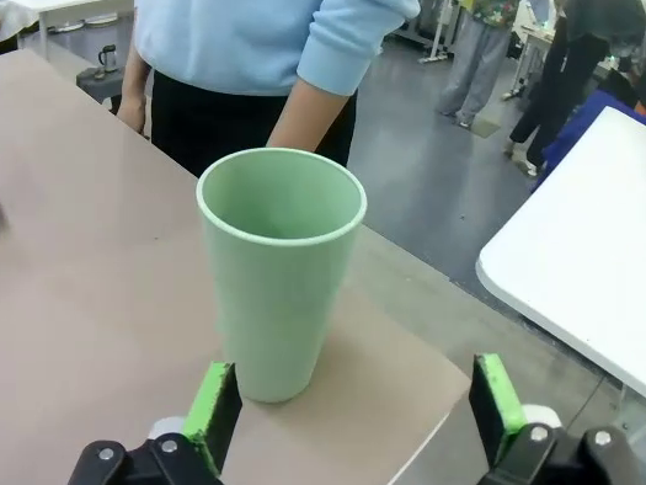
Prompt: closest to cam between the spot at <434, 179> and the spot at <580, 165>?
Response: the spot at <580, 165>

Prompt: closest to cam between the spot at <393, 165> and the spot at <431, 228>?
Response: the spot at <431, 228>

Prompt: closest to cam between the spot at <121, 136> and the spot at <223, 19>?
Response: the spot at <223, 19>

Prompt: I want to know how far the spot at <183, 101> is from the camera.
Response: approx. 58 centimeters

